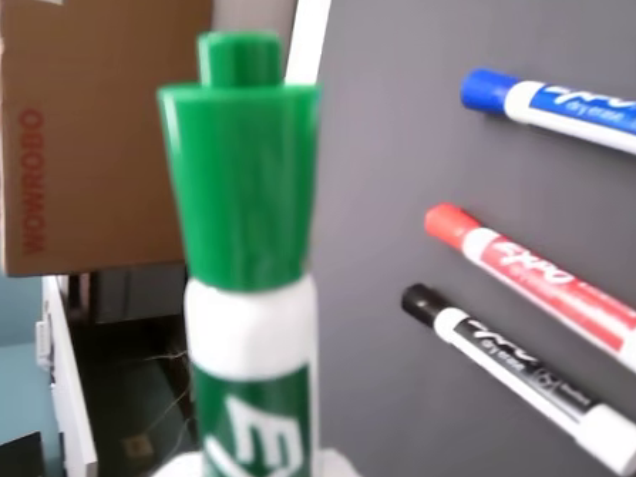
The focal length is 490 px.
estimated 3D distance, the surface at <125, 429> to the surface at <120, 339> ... 78.5 centimetres
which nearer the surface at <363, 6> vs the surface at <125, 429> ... the surface at <363, 6>
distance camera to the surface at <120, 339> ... 327.5 centimetres
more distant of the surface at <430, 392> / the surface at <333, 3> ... the surface at <333, 3>
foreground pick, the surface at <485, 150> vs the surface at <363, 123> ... the surface at <485, 150>
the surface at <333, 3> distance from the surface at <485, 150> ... 17.3 centimetres
